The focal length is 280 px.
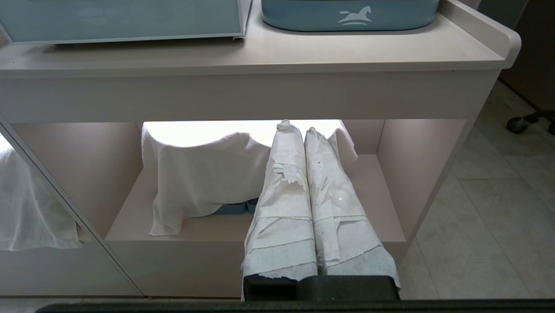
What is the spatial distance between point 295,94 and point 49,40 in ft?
1.345

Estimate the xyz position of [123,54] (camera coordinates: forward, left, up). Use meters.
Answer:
(0.454, 0.249, 0.166)

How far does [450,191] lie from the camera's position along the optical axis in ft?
4.452

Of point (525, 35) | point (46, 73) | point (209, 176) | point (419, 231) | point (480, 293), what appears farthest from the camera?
point (525, 35)

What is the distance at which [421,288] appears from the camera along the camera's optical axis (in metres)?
1.049

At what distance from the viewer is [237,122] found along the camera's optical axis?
697mm

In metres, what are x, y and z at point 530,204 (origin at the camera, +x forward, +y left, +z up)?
(1.313, -1.193, -0.225)

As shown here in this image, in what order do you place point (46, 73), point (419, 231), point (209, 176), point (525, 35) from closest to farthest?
1. point (46, 73)
2. point (209, 176)
3. point (419, 231)
4. point (525, 35)

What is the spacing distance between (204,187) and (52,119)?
35.1 cm

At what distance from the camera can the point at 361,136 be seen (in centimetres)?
95.4

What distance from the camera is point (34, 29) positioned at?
443 mm

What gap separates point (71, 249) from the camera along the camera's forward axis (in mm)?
804

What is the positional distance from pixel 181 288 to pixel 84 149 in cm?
56.1

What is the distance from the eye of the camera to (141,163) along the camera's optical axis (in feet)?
3.179

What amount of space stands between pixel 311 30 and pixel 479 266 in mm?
1167

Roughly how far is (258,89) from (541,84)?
6.963 ft

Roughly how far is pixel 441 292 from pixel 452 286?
5.7 cm

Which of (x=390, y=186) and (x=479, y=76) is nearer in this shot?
(x=479, y=76)

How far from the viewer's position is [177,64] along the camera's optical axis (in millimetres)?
421

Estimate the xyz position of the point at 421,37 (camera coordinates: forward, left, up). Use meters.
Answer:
(0.473, -0.243, 0.201)

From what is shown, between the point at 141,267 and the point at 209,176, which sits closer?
the point at 209,176

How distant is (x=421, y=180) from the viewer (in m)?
0.648

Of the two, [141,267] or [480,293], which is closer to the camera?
[141,267]
